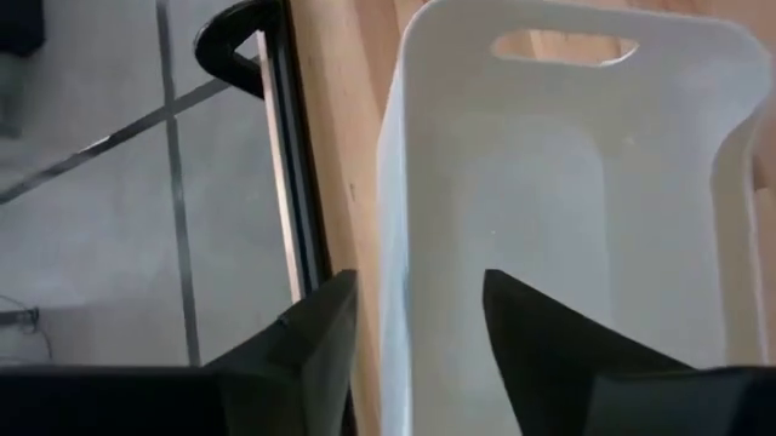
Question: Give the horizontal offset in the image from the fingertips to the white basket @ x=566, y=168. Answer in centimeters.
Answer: 8.3 cm right

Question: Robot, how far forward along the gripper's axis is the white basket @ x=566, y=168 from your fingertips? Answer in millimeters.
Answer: 108 mm

